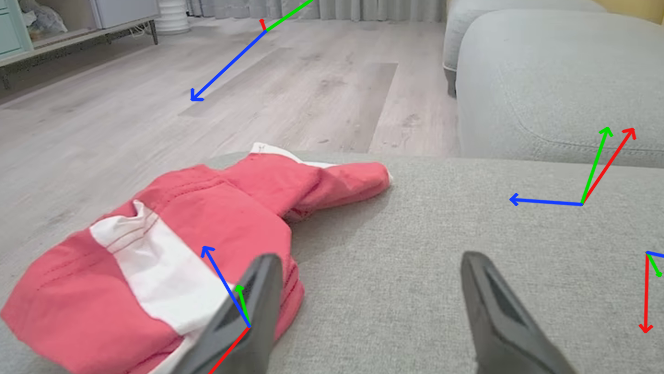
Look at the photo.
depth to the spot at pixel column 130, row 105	184.7 cm
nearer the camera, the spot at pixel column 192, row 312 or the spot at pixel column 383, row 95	The spot at pixel column 192, row 312
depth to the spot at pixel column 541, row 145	56.6 cm
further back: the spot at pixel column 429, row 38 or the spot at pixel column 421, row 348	The spot at pixel column 429, row 38
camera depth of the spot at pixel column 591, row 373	18.4 cm
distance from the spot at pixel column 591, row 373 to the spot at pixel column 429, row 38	299.8 cm
